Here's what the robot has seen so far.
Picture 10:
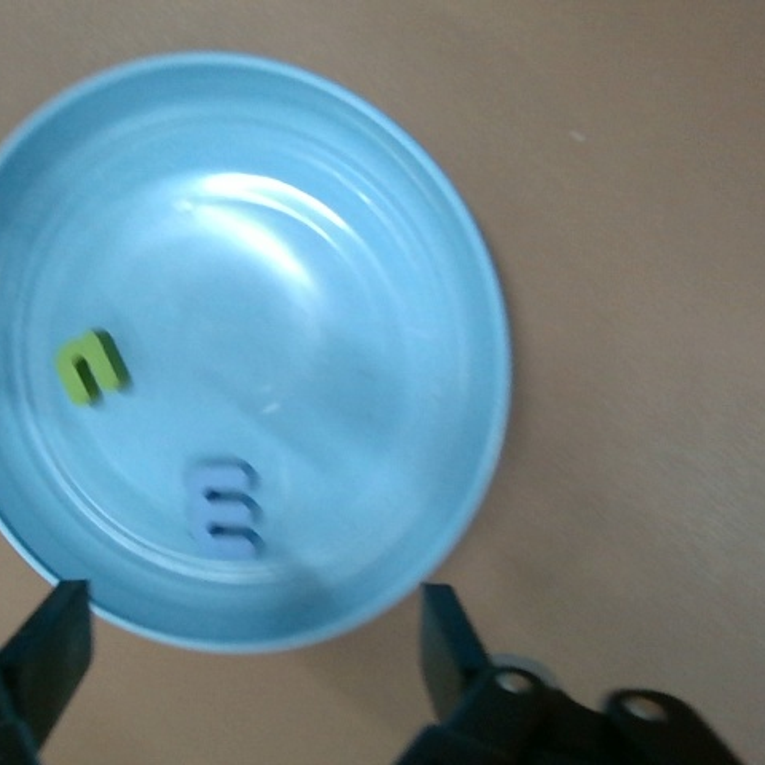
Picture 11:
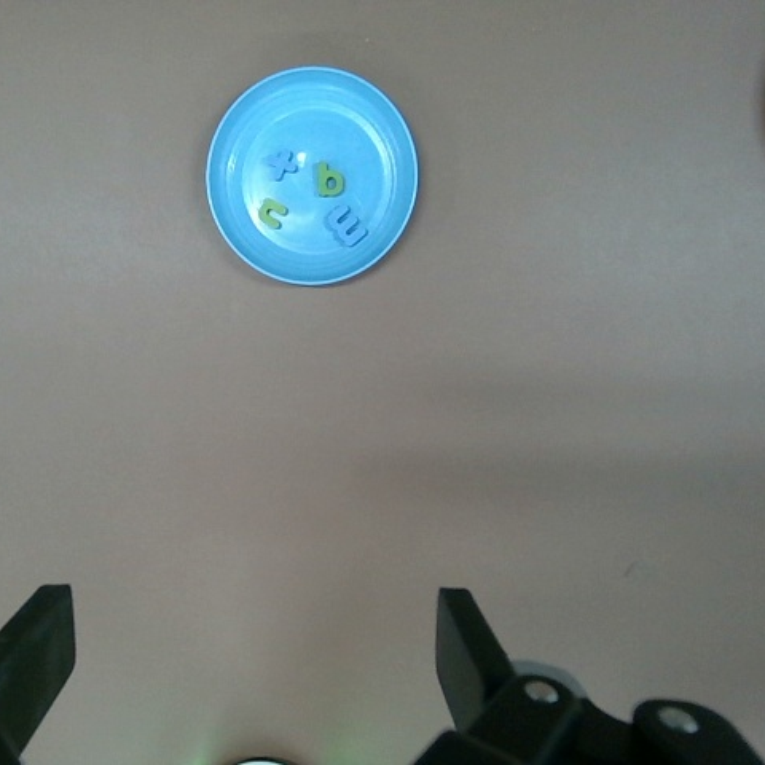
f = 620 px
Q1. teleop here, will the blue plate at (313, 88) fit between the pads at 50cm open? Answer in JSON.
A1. {"value": true}

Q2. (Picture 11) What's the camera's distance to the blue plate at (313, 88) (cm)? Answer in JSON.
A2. {"value_cm": 58}

